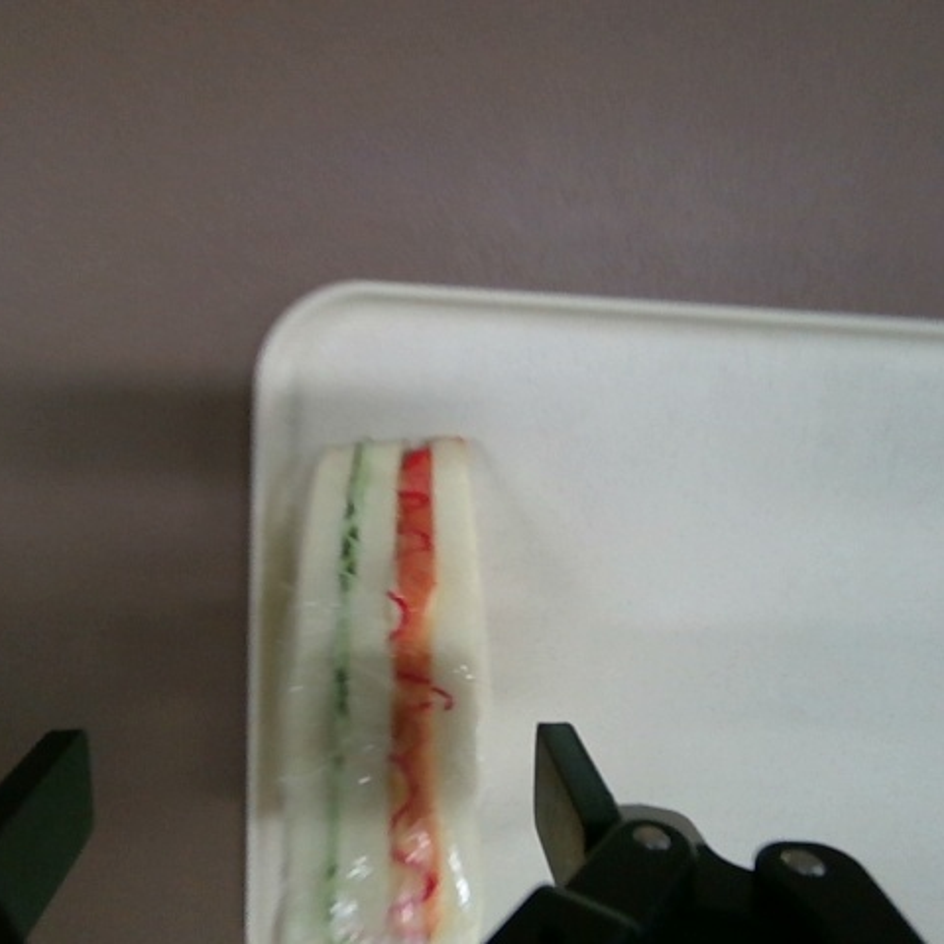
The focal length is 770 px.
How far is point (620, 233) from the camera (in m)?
0.25
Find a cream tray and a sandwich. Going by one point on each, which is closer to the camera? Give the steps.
Cream tray: pixel (767, 590), depth: about 26.5 cm
Sandwich: pixel (384, 689), depth: about 20.7 cm
Depths: 20.7 < 26.5
Closer to the camera: sandwich
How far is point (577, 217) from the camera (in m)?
0.24
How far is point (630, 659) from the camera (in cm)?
27.0
